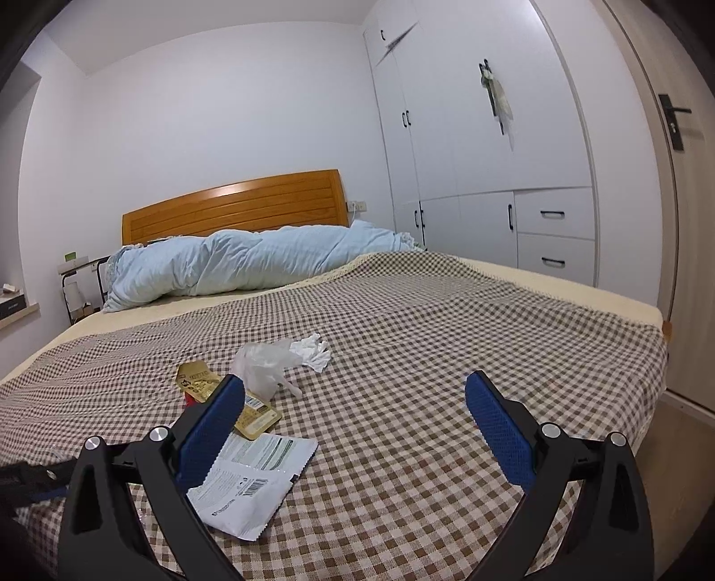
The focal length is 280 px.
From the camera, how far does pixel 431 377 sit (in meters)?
0.303

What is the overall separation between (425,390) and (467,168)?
4.660 feet

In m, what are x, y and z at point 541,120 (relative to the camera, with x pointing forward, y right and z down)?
(0.768, 0.771, -0.725)

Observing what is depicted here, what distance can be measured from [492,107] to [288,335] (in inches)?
50.50

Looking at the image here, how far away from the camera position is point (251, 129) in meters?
1.751

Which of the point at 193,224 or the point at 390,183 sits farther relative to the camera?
the point at 390,183

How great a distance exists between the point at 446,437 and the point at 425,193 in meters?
1.811

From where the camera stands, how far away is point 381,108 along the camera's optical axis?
77.54 inches

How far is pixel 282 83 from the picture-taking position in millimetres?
1731

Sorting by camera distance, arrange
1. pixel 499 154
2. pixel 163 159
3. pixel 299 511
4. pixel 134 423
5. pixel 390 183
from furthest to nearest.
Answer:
pixel 390 183, pixel 163 159, pixel 499 154, pixel 134 423, pixel 299 511

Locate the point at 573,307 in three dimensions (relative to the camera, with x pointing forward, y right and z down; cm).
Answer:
(37.7, 38.6, 2.0)

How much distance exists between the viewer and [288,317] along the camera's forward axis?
0.590 metres

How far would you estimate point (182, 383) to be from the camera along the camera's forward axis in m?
0.257

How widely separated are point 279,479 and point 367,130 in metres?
2.444

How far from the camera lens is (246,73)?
5.280ft

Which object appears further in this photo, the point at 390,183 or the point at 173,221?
the point at 390,183

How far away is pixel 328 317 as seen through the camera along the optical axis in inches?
21.16
